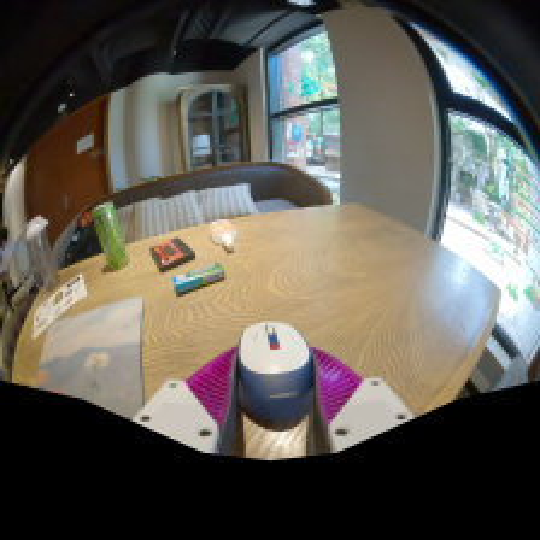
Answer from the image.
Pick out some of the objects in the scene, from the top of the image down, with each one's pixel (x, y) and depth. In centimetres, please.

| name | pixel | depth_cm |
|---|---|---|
| arched cabinet | [210, 116] | 200.0 |
| brown leather sofa | [276, 186] | 142.8 |
| striped pillow | [215, 203] | 117.9 |
| striped pillow | [182, 210] | 111.3 |
| striped pillow | [126, 215] | 109.9 |
| green cylindrical can | [104, 220] | 32.9 |
| striped pillow | [150, 220] | 104.3 |
| clear plastic bottle | [222, 232] | 45.5 |
| black and red box | [169, 254] | 39.7 |

